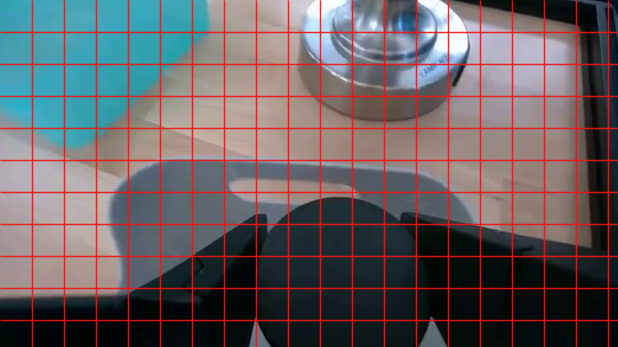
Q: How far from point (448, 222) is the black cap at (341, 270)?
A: 33 mm
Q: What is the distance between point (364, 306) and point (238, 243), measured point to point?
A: 34 mm
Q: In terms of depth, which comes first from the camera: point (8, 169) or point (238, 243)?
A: point (238, 243)
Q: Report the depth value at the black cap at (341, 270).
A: 79 mm
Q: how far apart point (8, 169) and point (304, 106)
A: 215 mm
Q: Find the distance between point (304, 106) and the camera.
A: 253 mm
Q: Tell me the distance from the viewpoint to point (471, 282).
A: 68 mm
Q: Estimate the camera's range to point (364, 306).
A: 75 mm
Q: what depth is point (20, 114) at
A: 194 mm
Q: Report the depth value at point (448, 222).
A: 88 mm
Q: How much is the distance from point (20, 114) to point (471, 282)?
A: 251 mm
